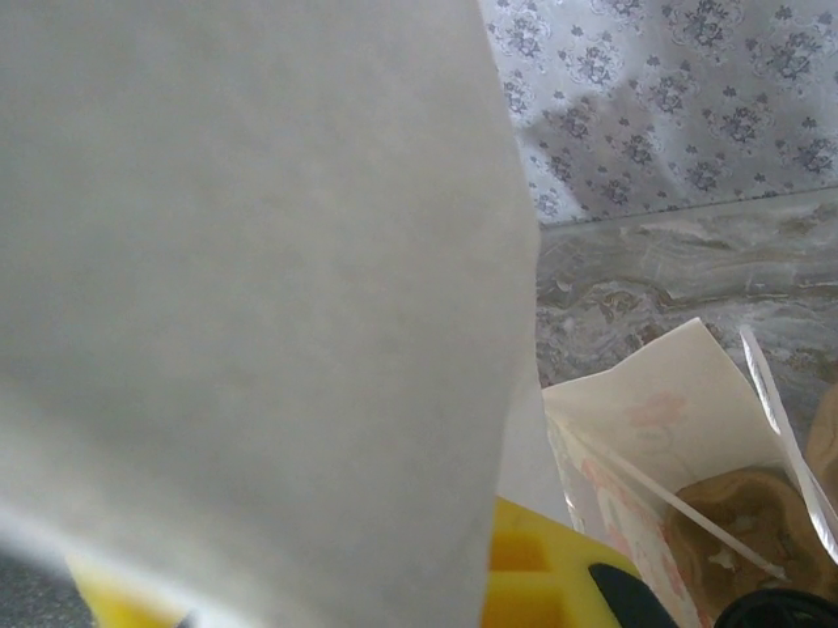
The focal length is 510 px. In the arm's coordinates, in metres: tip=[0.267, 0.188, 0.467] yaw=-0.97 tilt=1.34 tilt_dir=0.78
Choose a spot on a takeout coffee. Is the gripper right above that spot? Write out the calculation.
Takeout coffee: pixel (786, 610)
Going straight down, the gripper lands: below the picture
Gap right in the picture ≈ 0.018 m
Gap up in the picture ≈ 0.053 m
Picture right, in the arm's axes = (cos(yaw), sin(yaw)) = (cos(-0.97), sin(-0.97)) = (0.565, -0.825)
Picture up, in the arm's axes = (-sin(yaw), cos(yaw)) = (0.825, 0.565)
Move = gap right * picture right + gap up * picture up = 0.018 * (0.565, -0.825) + 0.053 * (0.825, 0.565) = (0.054, 0.015) m
Goal = tip + move = (0.267, 0.188) + (0.054, 0.015) = (0.321, 0.203) m
Distance to move = sqrt(0.054^2 + 0.015^2) = 0.056 m
Lined up (within 0.02 m)? 0.056 >= 0.02, so no
